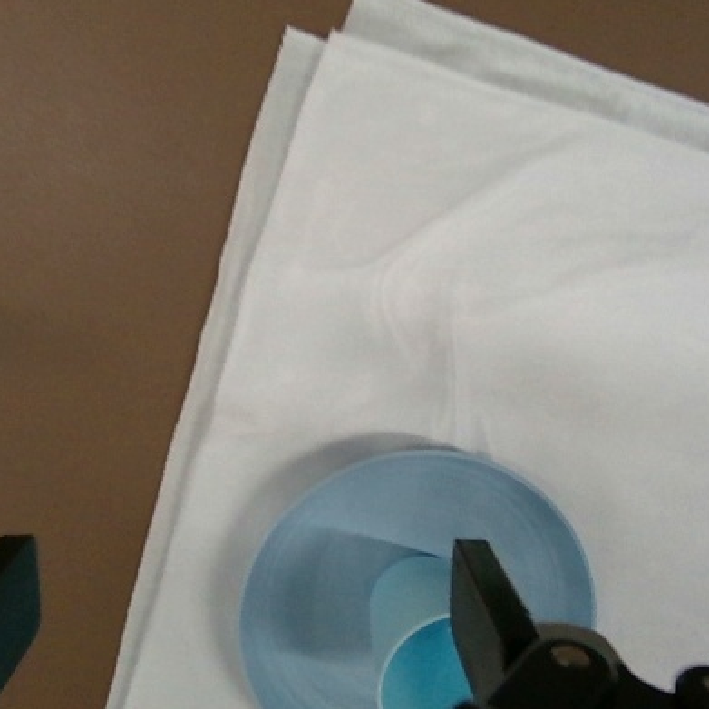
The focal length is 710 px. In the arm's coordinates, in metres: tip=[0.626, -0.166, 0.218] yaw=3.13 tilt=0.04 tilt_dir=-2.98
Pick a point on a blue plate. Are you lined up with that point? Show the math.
Blue plate: at (312, 588)
Going straight down, the gripper lands at: (252, 394)
Offset right in the picture ≈ 0.031 m
Offset up in the picture ≈ -0.112 m
Picture right, in the arm's axes = (cos(yaw), sin(yaw)) = (cos(3.13), sin(3.13)) = (-1.000, 0.012)
Picture up, in the arm's axes = (-sin(yaw), cos(yaw)) = (-0.012, -1.000)
Move = offset right × picture right + offset up × picture up = 0.031 × (-1.000, 0.012) + (-0.112) × (-0.012, -1.000) = (-0.030, 0.112) m
Target = tip + move = (0.626, -0.166) + (-0.030, 0.112) = (0.596, -0.054) m
Distance to move = √((-0.030)² + 0.112²) = 0.116 m
Lined up (within 0.02 m)? 0.116 ≥ 0.02, so no
